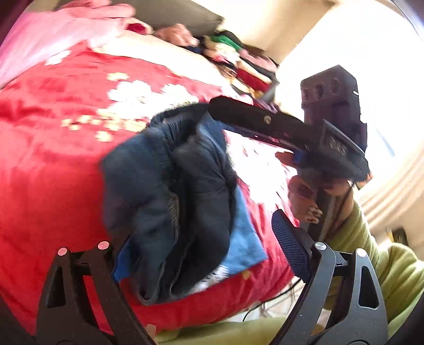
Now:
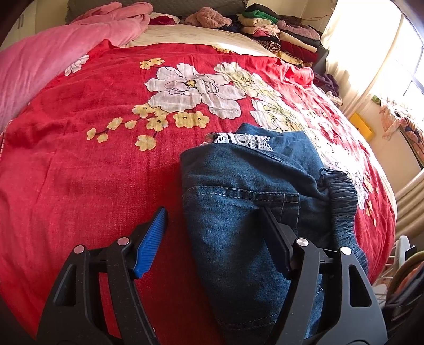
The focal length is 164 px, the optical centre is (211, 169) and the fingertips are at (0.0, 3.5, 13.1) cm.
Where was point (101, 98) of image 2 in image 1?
[76, 97]
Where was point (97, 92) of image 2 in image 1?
[74, 91]
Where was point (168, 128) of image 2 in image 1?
[121, 129]
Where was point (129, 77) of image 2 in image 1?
[98, 84]
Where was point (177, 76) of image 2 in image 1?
[133, 91]
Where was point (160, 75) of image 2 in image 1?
[120, 87]
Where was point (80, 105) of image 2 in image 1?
[60, 98]
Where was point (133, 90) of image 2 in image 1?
[100, 96]
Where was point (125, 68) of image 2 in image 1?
[97, 75]
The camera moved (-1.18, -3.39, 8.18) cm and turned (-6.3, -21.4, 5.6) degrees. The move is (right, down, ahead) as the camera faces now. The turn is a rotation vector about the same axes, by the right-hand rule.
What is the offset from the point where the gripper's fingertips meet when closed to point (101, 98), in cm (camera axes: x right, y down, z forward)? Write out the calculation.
Match in image 1: (76, 97)
Lens distortion: too large to triangulate
Depth: about 18.3 cm
Right of the camera: about -16.1 cm
Down from the camera: about -10.4 cm
From the fingertips = (right, down, depth) - fingertips = (-16.1, -10.4, 18.3) - (0.0, 3.5, 13.1) = (-16.1, -13.9, 5.2) cm
Between the fingers? no
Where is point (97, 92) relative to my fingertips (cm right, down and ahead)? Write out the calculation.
Match in image 1: (74, 91)
Lens distortion: too large to triangulate
Depth: about 18.3 cm
Right of the camera: about -17.3 cm
Down from the camera: about -11.7 cm
From the fingertips = (right, down, depth) - fingertips = (-17.3, -11.7, 18.3) - (0.0, 3.5, 13.1) = (-17.3, -15.2, 5.2) cm
Between the fingers? no
